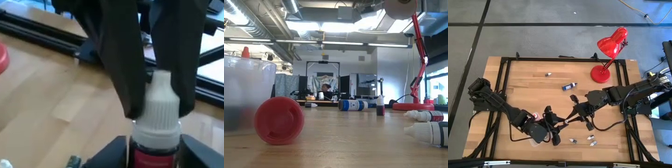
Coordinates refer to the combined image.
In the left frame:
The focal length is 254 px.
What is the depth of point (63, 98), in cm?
51.2
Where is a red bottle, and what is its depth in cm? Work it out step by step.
Pixel: (151, 162)
Edges: (132, 134), (179, 139)
Size in pixels = √((179 − 132)² + (139 − 134)²) = 47 px
True size ≈ 1.8 cm
Depth = focal length × true size ÷ size in pixels = 254 × 1.8 ÷ 47 = 9.7 cm
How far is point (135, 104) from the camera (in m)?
0.09
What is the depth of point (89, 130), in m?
0.46
